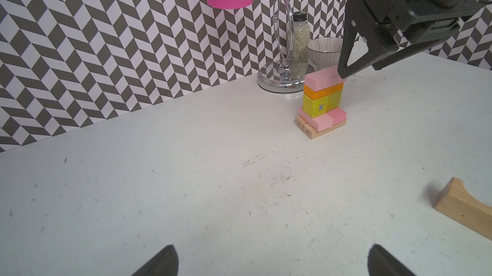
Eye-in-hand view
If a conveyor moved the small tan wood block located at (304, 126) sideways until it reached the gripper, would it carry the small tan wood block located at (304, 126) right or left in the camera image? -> left
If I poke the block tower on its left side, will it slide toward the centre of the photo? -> no
